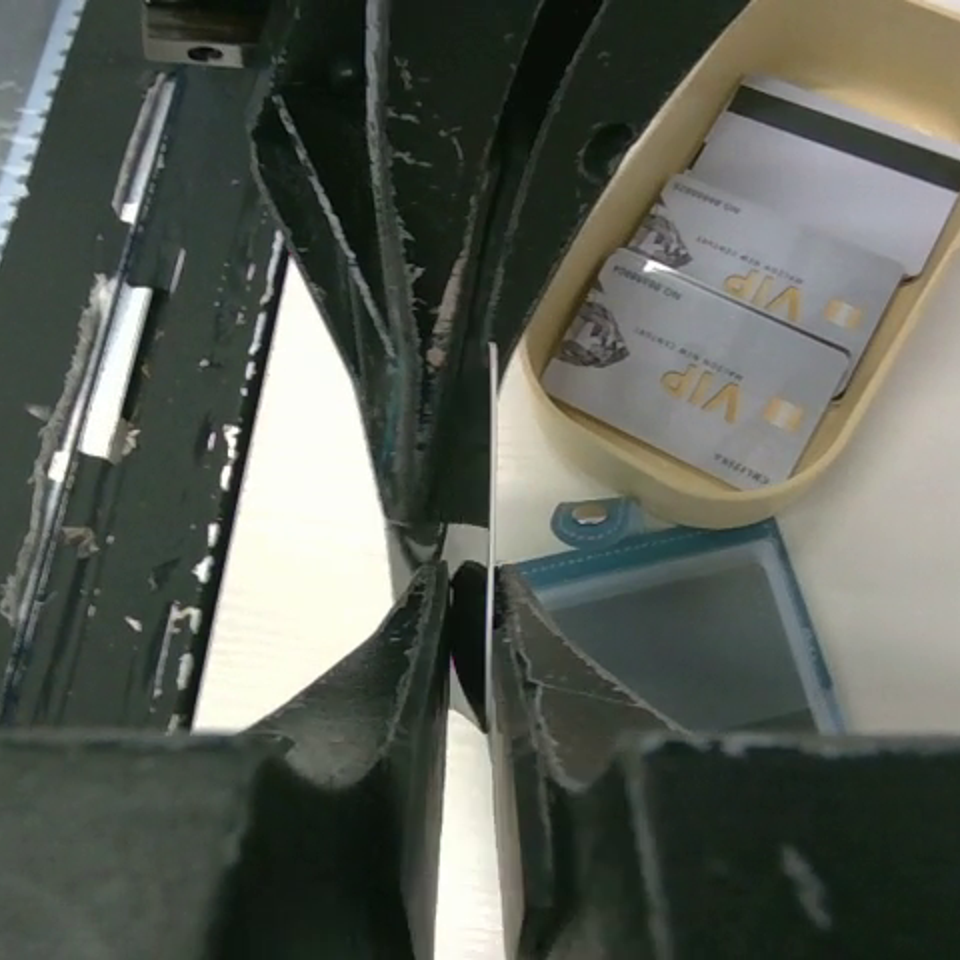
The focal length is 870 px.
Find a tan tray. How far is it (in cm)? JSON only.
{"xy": [889, 55], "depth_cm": 29.4}
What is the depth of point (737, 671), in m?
0.254
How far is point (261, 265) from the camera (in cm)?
32.9
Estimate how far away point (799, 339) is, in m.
0.276
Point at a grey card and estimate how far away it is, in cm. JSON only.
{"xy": [677, 365], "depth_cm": 28.2}
